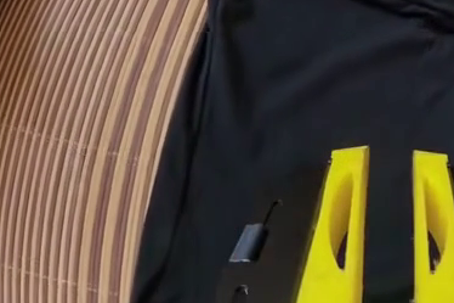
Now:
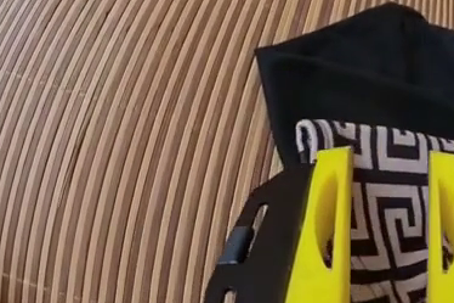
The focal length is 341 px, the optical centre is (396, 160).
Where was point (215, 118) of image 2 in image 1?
out of view
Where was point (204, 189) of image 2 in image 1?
out of view
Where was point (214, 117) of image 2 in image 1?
out of view
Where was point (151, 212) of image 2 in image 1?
out of view
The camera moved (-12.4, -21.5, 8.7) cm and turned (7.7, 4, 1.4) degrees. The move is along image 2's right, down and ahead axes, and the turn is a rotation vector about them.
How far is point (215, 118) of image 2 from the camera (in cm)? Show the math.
In image 1: out of view, so can't triangulate
Depth ≈ 16.4 cm
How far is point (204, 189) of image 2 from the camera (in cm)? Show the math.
In image 1: out of view, so can't triangulate
Depth ≈ 15.4 cm
